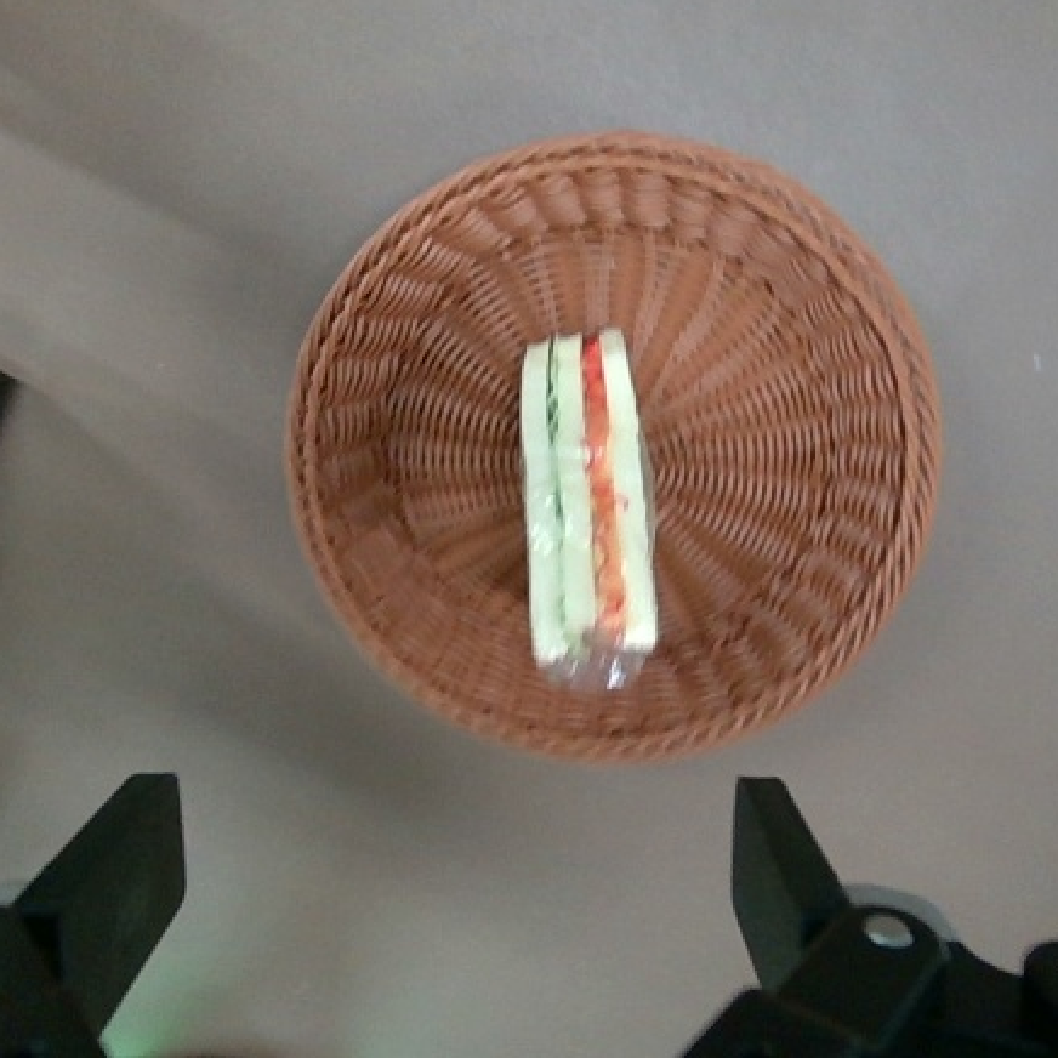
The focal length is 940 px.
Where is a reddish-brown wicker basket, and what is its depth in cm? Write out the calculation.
Pixel: (785, 377)
Edge pixels: (289, 446), (937, 446)
Size in pixels = 937 - 289 = 648 px
Actual size ≈ 29.0 cm
Depth = focal length · actual size / size in pixels = 940 · 29.0 / 648 = 42.1 cm
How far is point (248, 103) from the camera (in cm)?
43.7
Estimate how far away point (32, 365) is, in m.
0.48
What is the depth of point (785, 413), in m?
0.45
